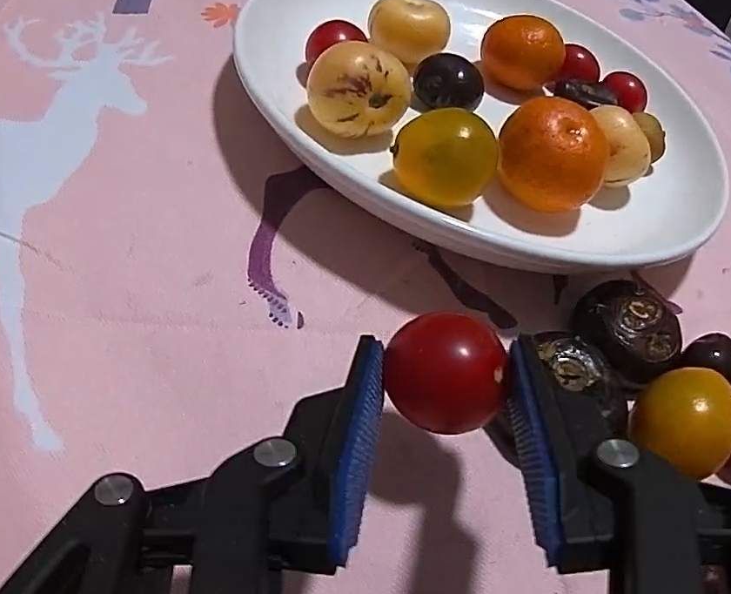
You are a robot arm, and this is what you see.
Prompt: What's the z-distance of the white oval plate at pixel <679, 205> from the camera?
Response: 22.6 centimeters

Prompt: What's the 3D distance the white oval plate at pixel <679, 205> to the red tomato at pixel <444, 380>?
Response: 18.4 centimeters

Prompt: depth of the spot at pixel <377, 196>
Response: 16.2 centimeters

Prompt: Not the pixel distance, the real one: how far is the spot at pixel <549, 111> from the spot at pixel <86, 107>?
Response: 20.1 centimeters

